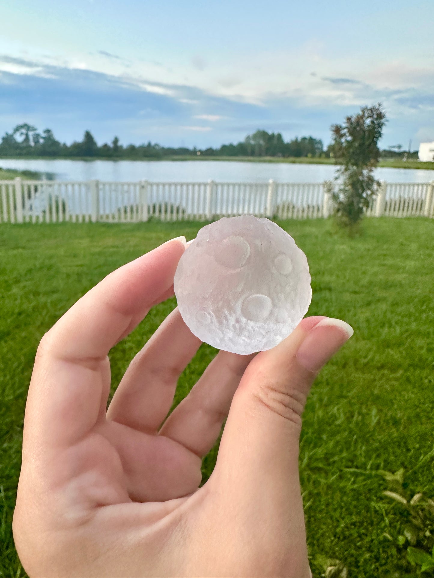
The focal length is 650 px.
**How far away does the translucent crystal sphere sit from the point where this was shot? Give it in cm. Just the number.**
19.1

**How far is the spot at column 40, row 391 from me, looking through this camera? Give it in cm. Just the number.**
20.0

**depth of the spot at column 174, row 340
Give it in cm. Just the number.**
25.2

